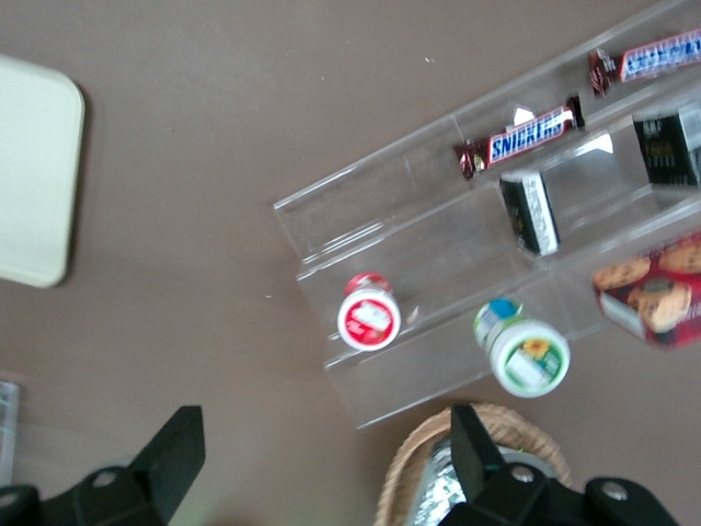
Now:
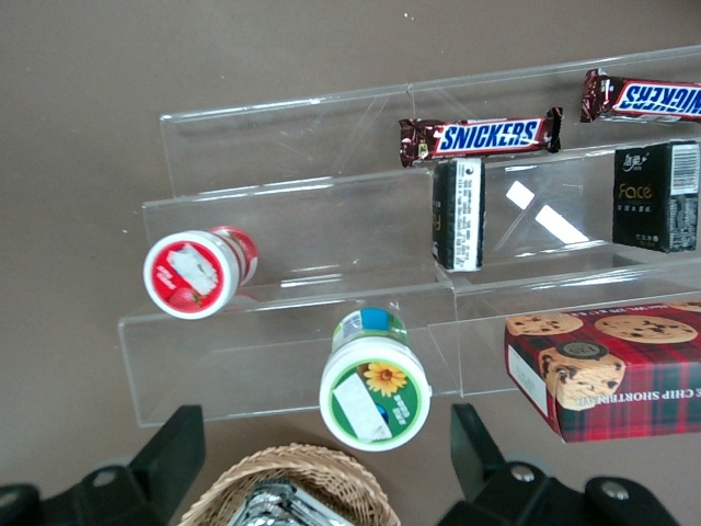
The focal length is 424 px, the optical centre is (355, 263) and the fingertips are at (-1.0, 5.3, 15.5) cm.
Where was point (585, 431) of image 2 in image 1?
[676, 342]
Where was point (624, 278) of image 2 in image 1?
[672, 221]
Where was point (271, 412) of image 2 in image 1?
[445, 392]
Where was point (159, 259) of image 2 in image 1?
[347, 317]
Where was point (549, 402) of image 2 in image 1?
[644, 331]
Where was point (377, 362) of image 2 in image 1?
[527, 340]
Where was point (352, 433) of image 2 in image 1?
[525, 387]
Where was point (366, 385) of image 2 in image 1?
[525, 356]
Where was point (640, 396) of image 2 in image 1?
out of view
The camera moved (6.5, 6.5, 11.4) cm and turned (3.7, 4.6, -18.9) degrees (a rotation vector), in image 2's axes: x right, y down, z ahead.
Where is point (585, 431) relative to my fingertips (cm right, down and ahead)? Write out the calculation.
In image 1: (676, 342)
Lens distortion: small, but there's too little parallax to triangulate reliably
Depth ≈ 21.0 cm
Right of the camera = (x − centre x) × depth / focal length = (585 − 355) × 21.0 / 424 = 11.4 cm
Down from the camera = (y − centre y) × depth / focal length = (431 − 263) × 21.0 / 424 = 8.3 cm
From the fingertips = (right, down, depth) − fingertips = (11.4, 8.3, 21.0) − (-1.0, 5.3, 15.5) = (12.4, 3.0, 5.5) cm
Is that point where the fingertips would close? no
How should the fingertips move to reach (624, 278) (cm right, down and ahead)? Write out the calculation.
In image 1: (672, 221)
Lens distortion: small
With the camera's turn undone = (672, 221) rotated by (-3.7, -4.6, 18.9) degrees = (616, 344)
Parallax in y = 344 − 278 = 66 px
Pixels from centre = 344 − 263 = 81 px
Depth = (focal length × move down − pixels from centre × move ahead) / parallax = (424 × 6.5 − 81 × 11.4) / 66 = (2756 − 923.4) / 66 = 1832.6 / 66 = 27.8 cm
Right of the camera ≈ 17.8 cm
Down from the camera ≈ 1.0 cm
From the fingertips = (right, down, depth) − fingertips = (17.8, 1.0, 27.8) − (-1.0, 5.3, 15.5) = (18.8, -4.3, 12.3) cm
Is that point where the fingertips would close? no
